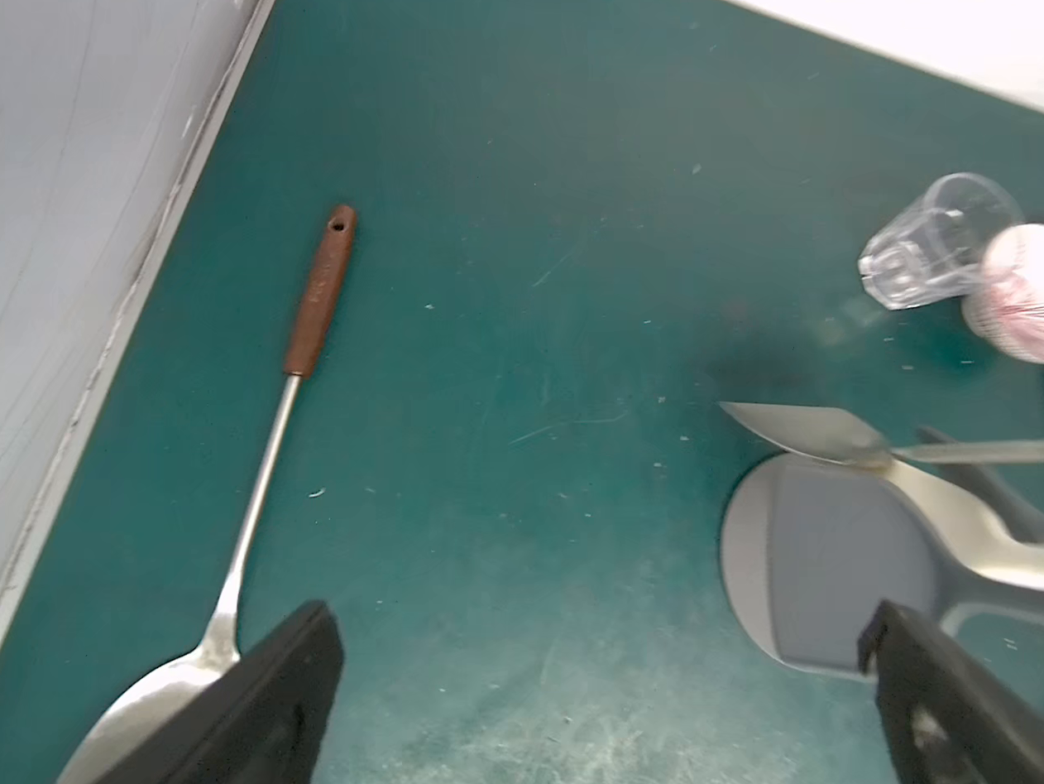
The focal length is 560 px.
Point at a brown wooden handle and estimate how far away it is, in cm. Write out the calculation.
Position in the image: (324, 283)
Endpoints: (297, 375), (346, 205)
Size in pixels = sqrt((346 - 297)^2 + (375 - 205)^2) = 177 px
Physical size ≈ 11.4 cm
Distance = focal length * physical size / size in pixels = 560 * 11.4 / 177 = 36.1 cm
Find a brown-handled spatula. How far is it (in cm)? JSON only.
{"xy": [175, 683], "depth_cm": 31.0}
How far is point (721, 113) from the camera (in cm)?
49.7
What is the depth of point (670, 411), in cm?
41.4
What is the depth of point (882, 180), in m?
0.516
